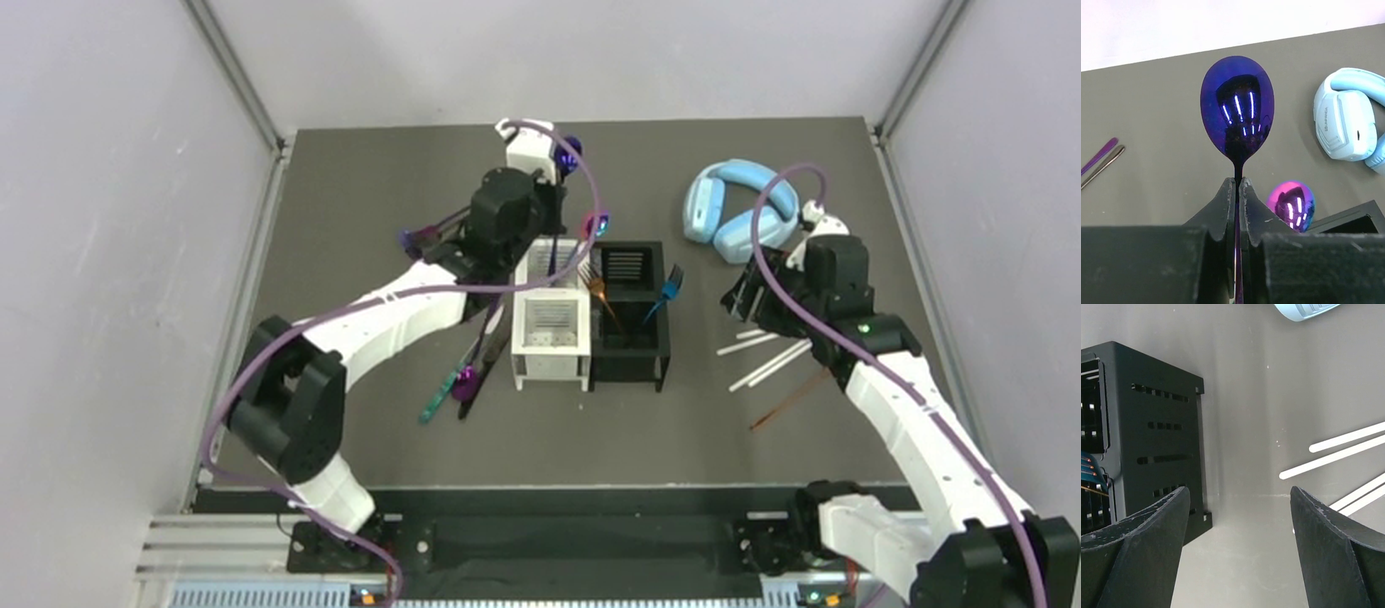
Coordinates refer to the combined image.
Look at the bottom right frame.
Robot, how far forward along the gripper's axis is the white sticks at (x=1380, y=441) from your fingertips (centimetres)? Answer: Approximately 8.4 centimetres.
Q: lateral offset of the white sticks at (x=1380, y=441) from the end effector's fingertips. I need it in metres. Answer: Roughly 0.134 metres to the right.
